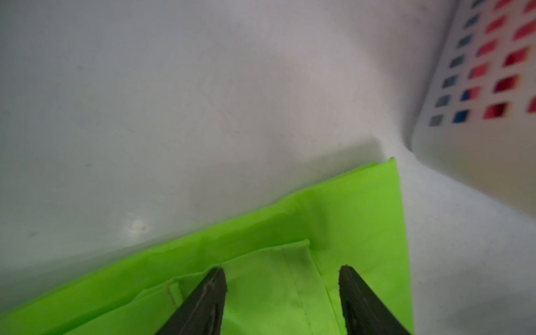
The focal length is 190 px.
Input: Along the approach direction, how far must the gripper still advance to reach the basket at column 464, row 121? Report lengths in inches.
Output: About 1.1 inches
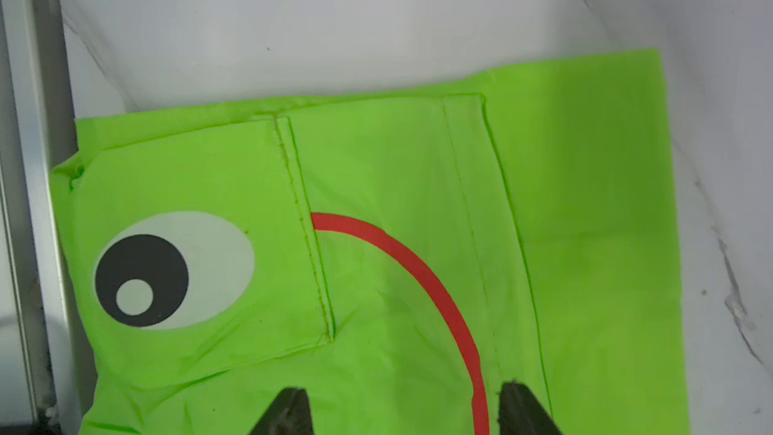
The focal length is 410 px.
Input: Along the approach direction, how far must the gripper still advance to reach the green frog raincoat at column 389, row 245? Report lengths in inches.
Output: About 2.7 inches
